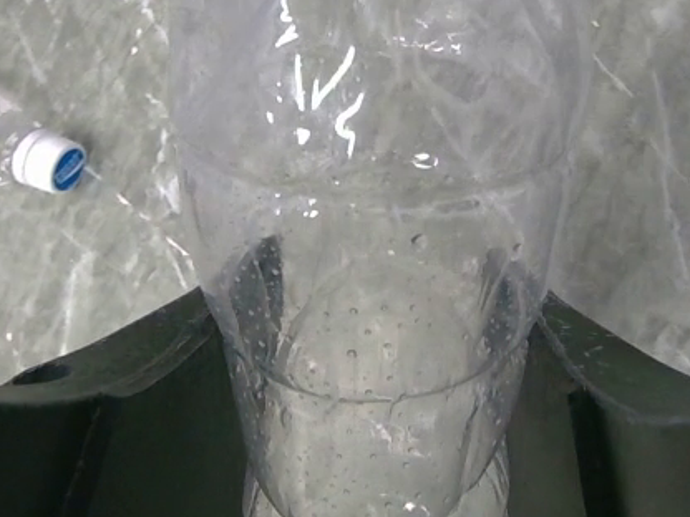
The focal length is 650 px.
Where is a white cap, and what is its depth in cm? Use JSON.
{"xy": [47, 161], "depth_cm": 33.5}
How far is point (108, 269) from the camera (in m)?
0.348
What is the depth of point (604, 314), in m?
0.284
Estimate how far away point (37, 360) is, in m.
0.350
